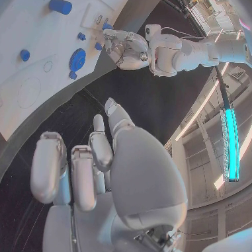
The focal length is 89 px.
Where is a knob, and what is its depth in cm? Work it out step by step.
Position in the image: (77, 60)
Endpoints: (73, 72), (81, 48)
Size in pixels = √((81 − 73)² + (72 − 48)²) = 25 px
Real size ≈ 6.0 cm
Distance = focal length × real size ÷ size in pixels = 89 × 6.0 ÷ 25 = 21.4 cm
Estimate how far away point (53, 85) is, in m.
0.193
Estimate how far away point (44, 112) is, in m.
0.222
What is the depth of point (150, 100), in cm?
102.7
